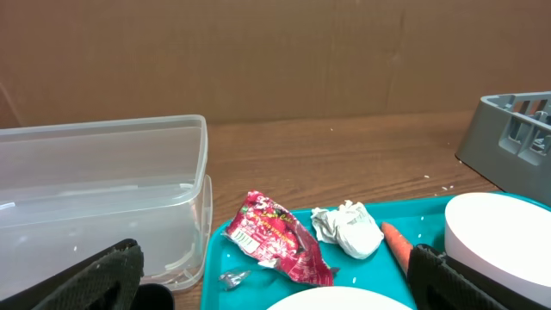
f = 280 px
**Question:** In the photo, does the red wrapper lie right or left of the teal tray @ (372,274)?
**Answer:** left

**Question:** If the robot picked up the carrot, would it need to carry it left or right to reach the white bowl @ (498,226)?
**Answer:** right

**Question:** which way does the white bowl @ (498,226) move in the image to get to the teal tray @ (372,274), up or down?
**Answer:** down

